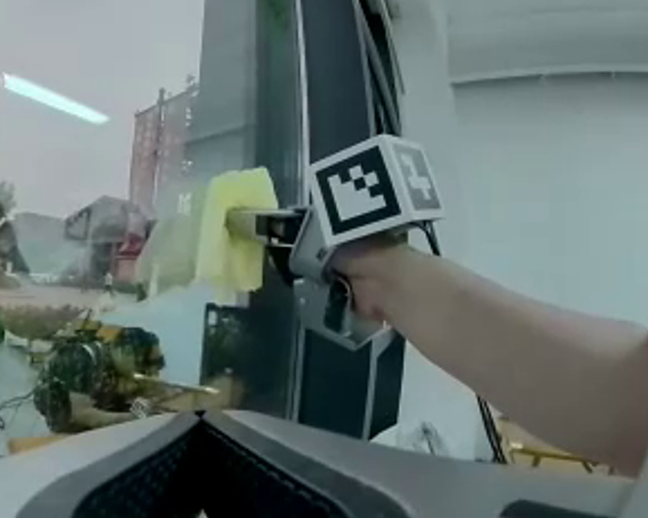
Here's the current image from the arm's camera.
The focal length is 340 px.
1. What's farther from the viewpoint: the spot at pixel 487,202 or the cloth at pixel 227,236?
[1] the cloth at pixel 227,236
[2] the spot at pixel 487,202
2
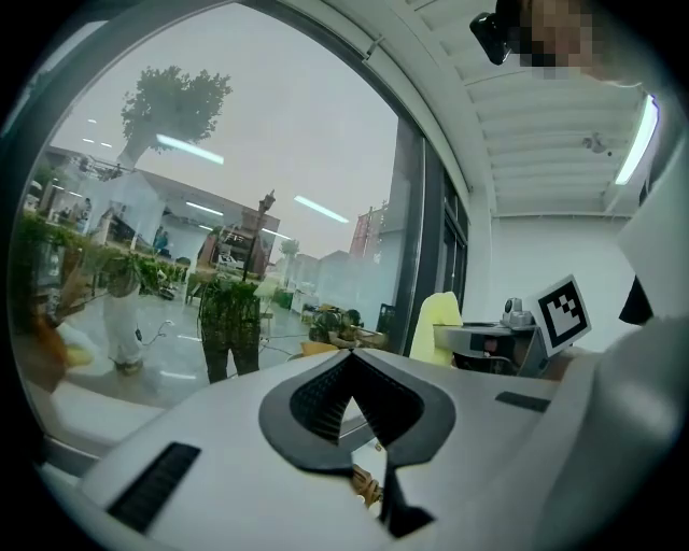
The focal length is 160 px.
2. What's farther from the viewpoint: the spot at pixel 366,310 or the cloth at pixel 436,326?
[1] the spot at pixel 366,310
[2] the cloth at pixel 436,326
1
